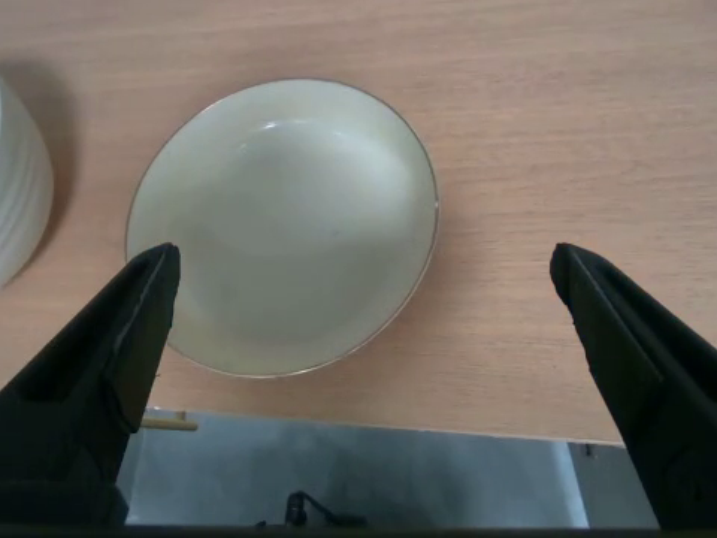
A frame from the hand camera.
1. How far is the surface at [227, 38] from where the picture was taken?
about 11.7 in
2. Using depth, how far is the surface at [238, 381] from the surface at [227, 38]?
about 8.2 in
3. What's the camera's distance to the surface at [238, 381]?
about 8.9 in
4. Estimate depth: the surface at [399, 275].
about 8.8 in
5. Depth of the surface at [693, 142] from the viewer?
about 8.7 in
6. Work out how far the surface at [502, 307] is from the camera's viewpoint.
about 8.4 in
